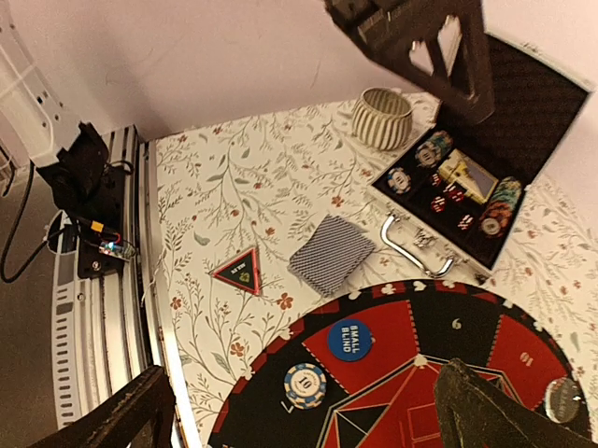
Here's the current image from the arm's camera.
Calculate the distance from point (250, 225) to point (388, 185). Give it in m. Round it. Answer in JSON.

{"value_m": 0.20}

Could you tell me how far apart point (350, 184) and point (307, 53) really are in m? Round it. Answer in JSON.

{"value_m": 0.29}

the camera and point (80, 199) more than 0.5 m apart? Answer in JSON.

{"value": false}

